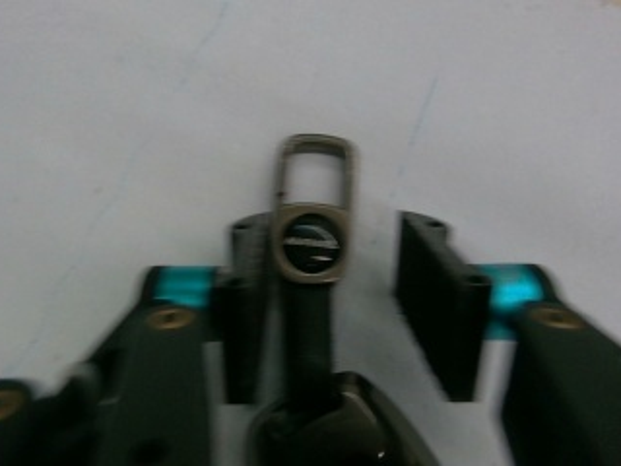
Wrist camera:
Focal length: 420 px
**If I'm looking through this camera, how far away is pixel (410, 160)? In metres, please. Digits only.**
0.125

**Depth comparison between pixel (517, 189) and pixel (261, 391): which is farther?**
pixel (517, 189)

**Would pixel (534, 144) be more than 0.16 m from the camera in this shot?**
no

**Is pixel (325, 313) farther from the camera than pixel (404, 156)?**
no

**distance from pixel (410, 160) to pixel (261, 391)? In metres, please. Digits only.**
0.077

